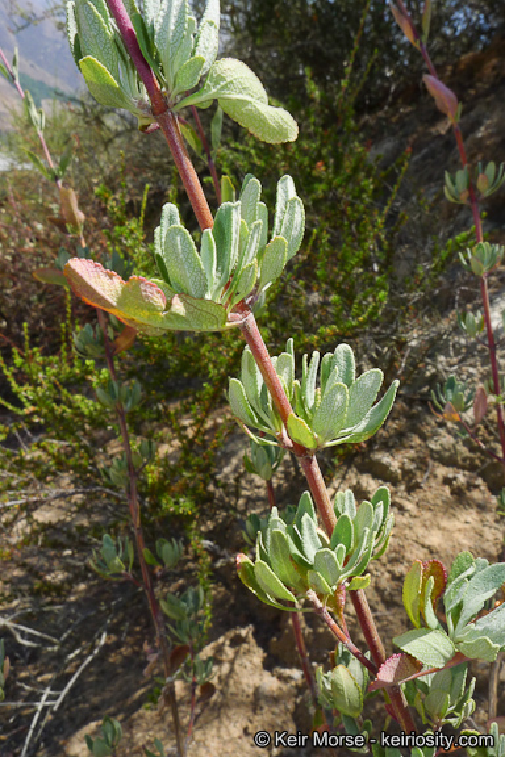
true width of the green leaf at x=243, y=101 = 0.5 inches
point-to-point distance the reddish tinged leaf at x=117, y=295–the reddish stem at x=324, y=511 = 3.9 inches
